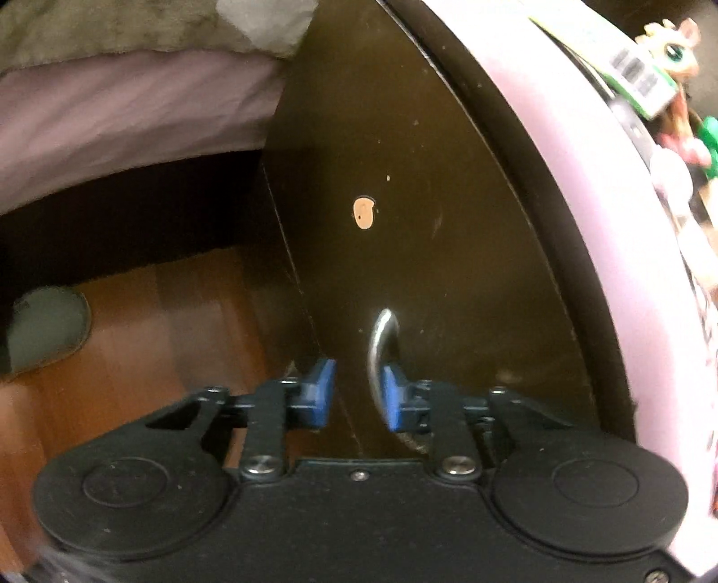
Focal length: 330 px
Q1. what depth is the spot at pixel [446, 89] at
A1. ~10.6 centimeters

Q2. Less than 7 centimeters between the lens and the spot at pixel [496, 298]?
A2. no

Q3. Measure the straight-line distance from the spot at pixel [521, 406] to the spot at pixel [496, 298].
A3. ~4.5 centimeters

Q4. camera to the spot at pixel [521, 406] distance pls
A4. ~7.9 centimeters

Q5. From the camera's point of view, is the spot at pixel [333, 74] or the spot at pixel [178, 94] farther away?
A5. the spot at pixel [178, 94]

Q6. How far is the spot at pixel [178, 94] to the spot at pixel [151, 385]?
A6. ~34.9 centimeters

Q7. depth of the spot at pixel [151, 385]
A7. ~36.6 centimeters

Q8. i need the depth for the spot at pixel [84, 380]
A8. ~32.2 centimeters

